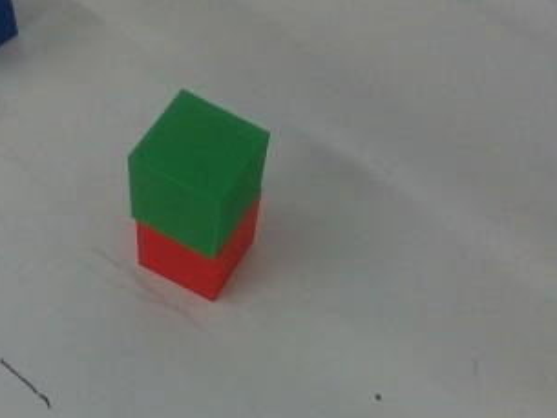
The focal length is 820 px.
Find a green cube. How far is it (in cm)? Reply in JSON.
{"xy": [199, 152], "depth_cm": 39.2}
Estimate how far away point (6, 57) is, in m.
0.539
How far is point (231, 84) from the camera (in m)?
0.544
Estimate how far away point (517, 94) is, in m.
0.564
